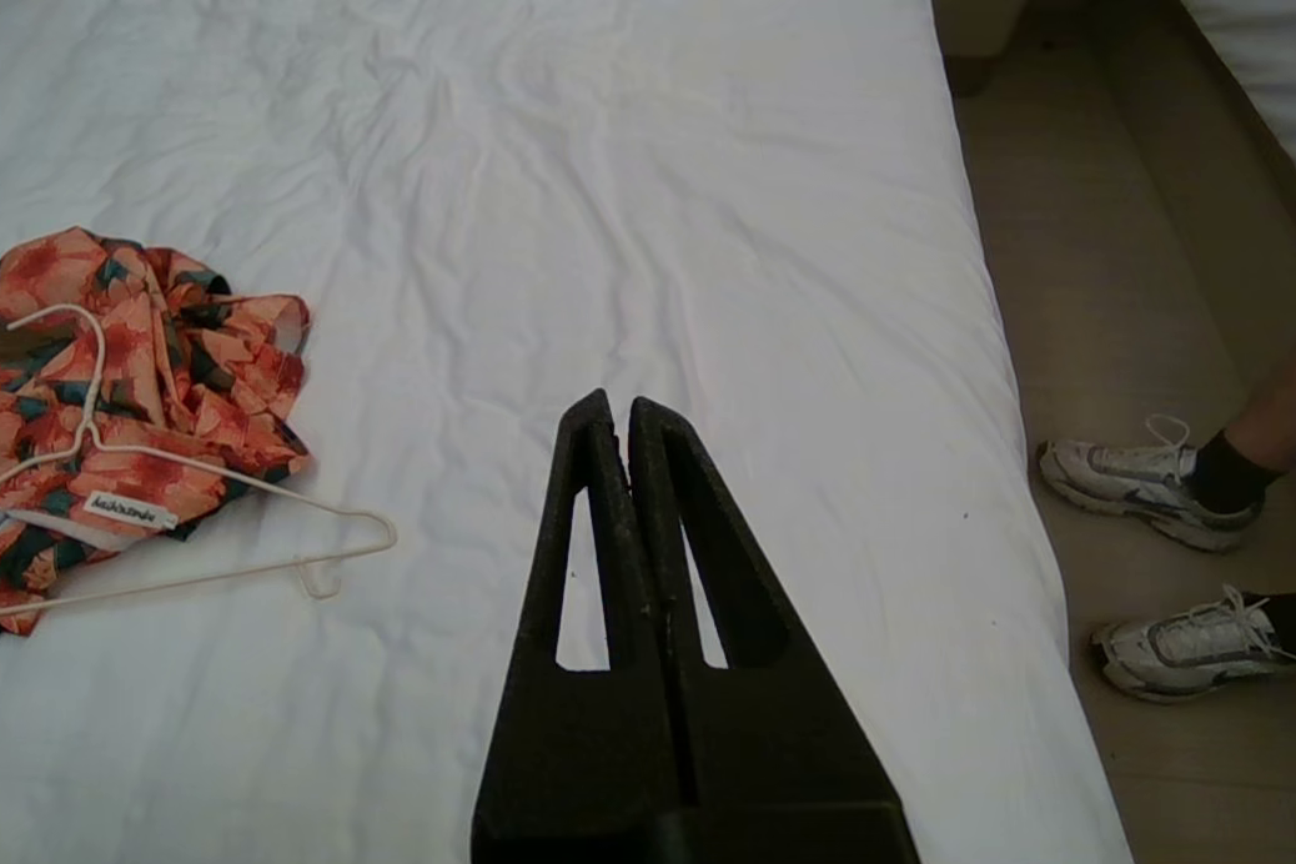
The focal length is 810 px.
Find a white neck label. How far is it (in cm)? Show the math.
Location: (114, 507)
Opposite edges: (87, 499), (176, 523)
Size in pixels = sqrt((176 - 87)^2 + (523 - 499)^2) = 92 px
Physical size: about 6.1 cm
Depth = focal length * physical size / size in pixels = 810 * 6.1 / 92 = 53.7 cm
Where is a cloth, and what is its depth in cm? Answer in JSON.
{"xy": [202, 376], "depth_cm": 62.4}
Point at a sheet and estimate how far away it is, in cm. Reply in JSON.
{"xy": [574, 197], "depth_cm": 77.1}
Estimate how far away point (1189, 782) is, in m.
1.06
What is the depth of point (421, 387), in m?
0.66
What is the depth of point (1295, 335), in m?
1.36
